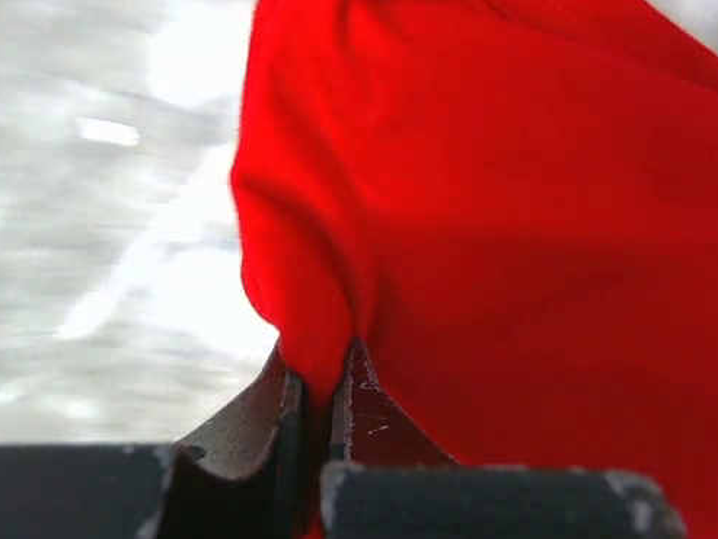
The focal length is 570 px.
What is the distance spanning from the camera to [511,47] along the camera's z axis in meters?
0.130

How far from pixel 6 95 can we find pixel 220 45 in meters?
0.065

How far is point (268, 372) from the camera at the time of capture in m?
0.114

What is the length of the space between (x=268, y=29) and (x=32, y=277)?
105mm

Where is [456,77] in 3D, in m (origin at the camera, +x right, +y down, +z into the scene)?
(0.023, -0.044, 0.133)

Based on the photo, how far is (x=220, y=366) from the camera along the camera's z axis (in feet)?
0.565

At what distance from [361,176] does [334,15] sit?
0.037 m

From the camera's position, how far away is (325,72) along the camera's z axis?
0.136m

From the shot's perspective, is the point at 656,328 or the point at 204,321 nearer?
the point at 656,328

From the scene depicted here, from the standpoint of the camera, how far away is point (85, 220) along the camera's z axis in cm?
16.5

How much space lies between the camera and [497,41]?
0.130m

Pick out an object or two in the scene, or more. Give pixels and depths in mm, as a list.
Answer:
- red cloth (530,249): 139 mm

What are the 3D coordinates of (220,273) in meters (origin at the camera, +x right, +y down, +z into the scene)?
(-0.040, 0.001, 0.164)

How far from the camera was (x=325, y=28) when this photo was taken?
13.3cm

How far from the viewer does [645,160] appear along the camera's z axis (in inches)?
5.20

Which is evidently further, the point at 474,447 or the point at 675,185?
the point at 474,447
